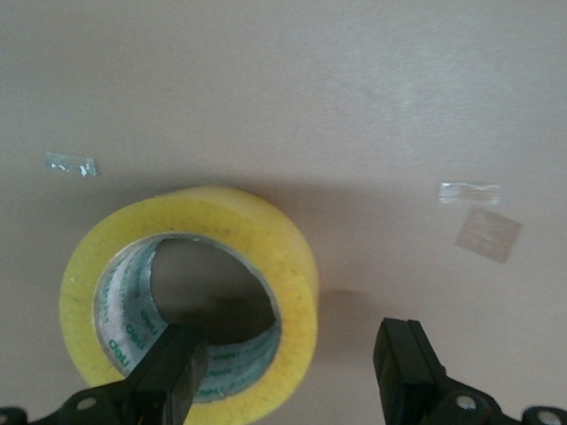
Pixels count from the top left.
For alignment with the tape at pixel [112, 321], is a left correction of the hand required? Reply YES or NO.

YES

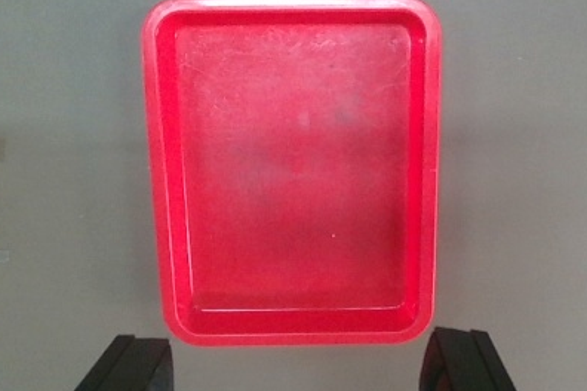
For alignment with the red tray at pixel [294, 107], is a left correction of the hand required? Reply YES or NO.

YES

